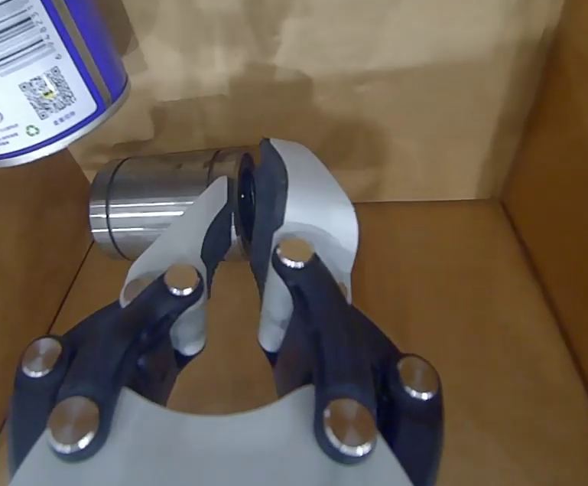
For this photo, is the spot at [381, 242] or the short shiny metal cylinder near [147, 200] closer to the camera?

The short shiny metal cylinder near [147, 200].

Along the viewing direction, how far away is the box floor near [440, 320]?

16.6 cm.

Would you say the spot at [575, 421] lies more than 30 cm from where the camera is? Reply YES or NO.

NO.

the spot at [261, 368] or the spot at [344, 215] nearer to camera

The spot at [344, 215].

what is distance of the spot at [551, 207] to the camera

15.1 cm.

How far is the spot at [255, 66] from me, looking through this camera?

14.0 cm.

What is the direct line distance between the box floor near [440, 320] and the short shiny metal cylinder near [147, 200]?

13.1 cm.

